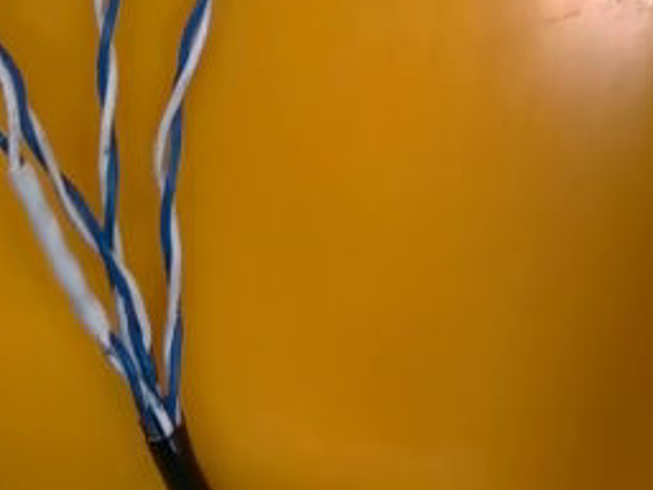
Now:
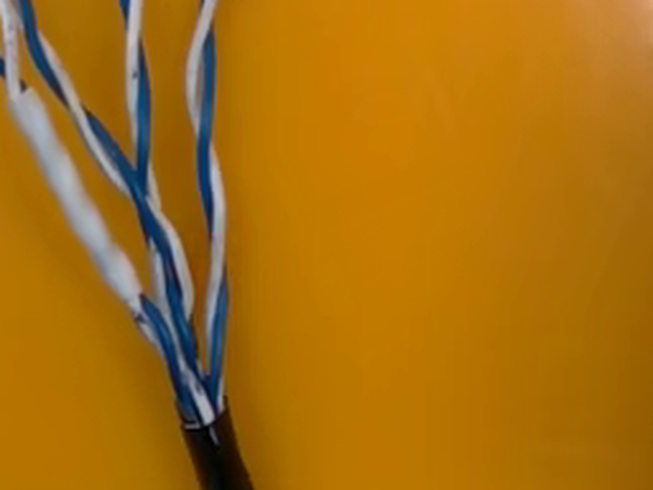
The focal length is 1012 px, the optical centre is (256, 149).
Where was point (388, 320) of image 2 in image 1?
[317, 356]
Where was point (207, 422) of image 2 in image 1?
[167, 434]
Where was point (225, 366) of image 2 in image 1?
[181, 386]
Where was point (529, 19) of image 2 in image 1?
[459, 120]
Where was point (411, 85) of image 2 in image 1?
[357, 165]
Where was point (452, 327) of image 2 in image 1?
[369, 366]
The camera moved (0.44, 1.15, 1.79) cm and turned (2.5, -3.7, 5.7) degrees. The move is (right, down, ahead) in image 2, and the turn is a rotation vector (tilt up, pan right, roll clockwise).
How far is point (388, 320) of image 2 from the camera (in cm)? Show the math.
In image 1: (317, 356)
Lens distortion: small
Without the rotation = (317, 356) rotated by (-2.5, 3.7, -5.7) degrees = (407, 393)
Disparity in y = 393 − 320 = 73 px
Pixels from centre = 393 − 149 = 244 px
Depth = (focal length × move down − pixels from centre × move ahead) / disparity = (1012 × 1.15 − 244 × 1.79) / 73 = (1163.8 − 436.76) / 73 = 727.04 / 73 = 10.0 cm
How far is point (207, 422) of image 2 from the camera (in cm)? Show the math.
In image 1: (167, 434)
Lens distortion: small
Without the rotation = (167, 434) rotated by (-2.5, 3.7, -5.7) degrees = (263, 486)
Disparity in y = 486 − 422 = 64 px
Pixels from centre = 486 − 149 = 337 px
Depth = (focal length × move down − pixels from centre × move ahead) / disparity = (1012 × 1.15 − 337 × 1.79) / 64 = (1163.8 − 603.23) / 64 = 560.57 / 64 = 8.8 cm
